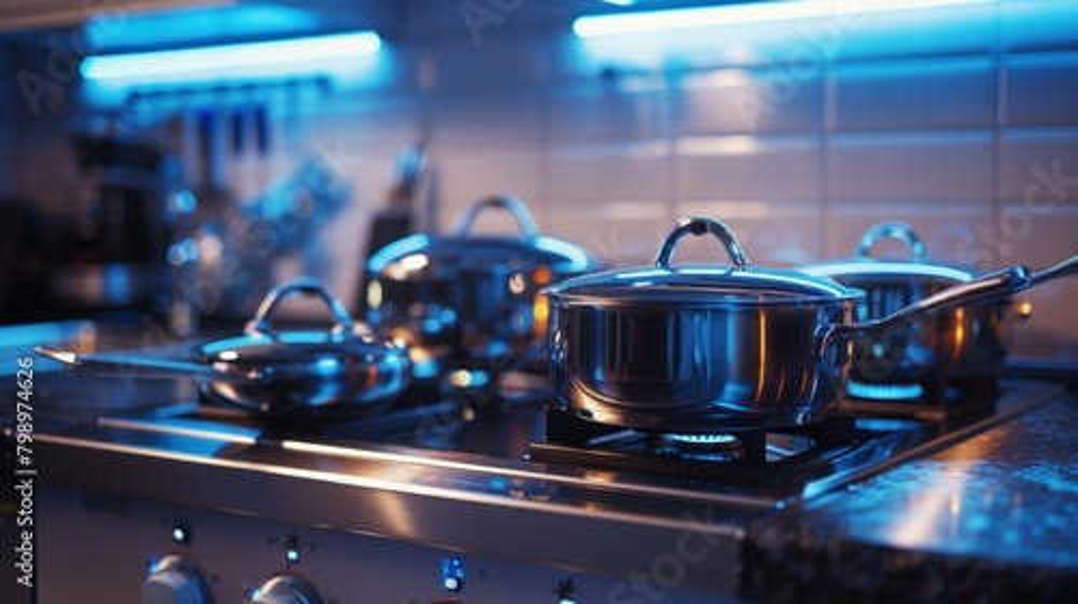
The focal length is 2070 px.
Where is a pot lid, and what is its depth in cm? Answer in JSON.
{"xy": [701, 279], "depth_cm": 143.3}
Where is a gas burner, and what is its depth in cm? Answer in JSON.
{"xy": [693, 447], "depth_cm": 148.6}
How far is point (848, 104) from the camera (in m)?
1.918
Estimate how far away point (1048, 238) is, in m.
1.816
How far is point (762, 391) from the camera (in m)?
1.388
